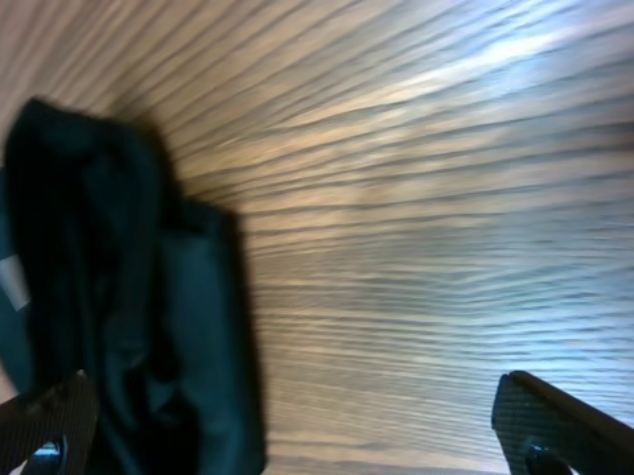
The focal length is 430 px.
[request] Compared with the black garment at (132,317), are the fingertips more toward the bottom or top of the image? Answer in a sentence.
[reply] The fingertips are closer to the bottom edge than the black garment at (132,317).
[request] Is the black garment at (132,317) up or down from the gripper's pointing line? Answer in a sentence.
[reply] It's down.
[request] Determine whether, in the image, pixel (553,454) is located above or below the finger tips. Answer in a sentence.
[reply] In the image, pixel (553,454) is below the finger tips.
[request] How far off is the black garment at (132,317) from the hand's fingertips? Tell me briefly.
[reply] 140 mm from the fingertips.
